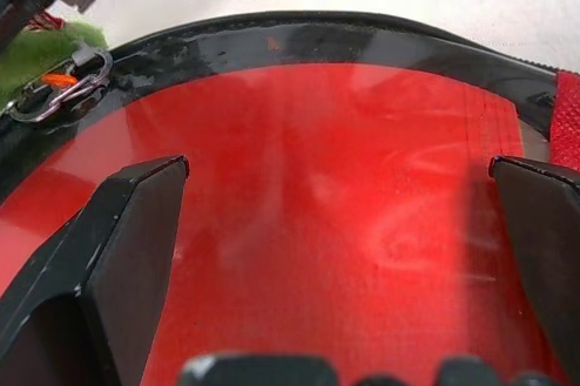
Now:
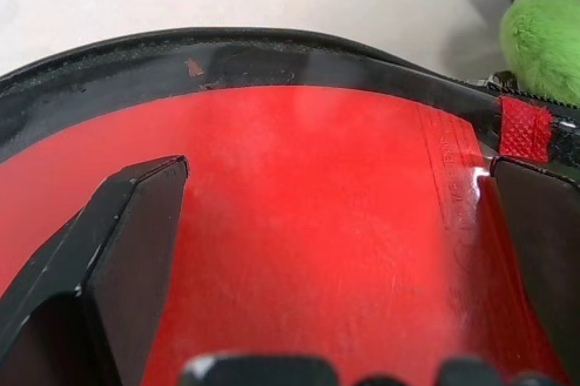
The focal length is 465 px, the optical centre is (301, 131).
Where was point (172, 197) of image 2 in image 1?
on the gripper
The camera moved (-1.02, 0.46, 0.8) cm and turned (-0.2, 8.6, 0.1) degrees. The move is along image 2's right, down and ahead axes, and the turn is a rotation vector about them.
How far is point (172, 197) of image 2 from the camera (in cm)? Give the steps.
Same point in image 1: it moves with the camera, so can't triangulate
Depth by eye ≈ 9.9 cm
